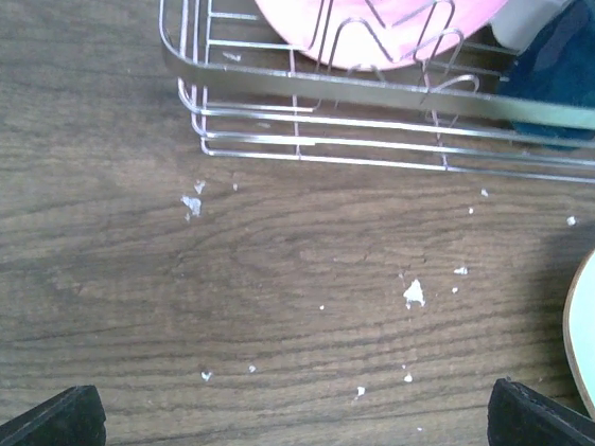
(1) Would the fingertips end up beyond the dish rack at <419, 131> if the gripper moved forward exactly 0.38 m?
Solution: Yes.
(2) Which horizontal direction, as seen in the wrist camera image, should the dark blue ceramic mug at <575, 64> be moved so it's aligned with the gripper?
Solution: left
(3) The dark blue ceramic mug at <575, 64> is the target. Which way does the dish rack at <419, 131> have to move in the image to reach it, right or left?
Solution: right
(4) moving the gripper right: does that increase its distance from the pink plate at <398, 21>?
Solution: No.
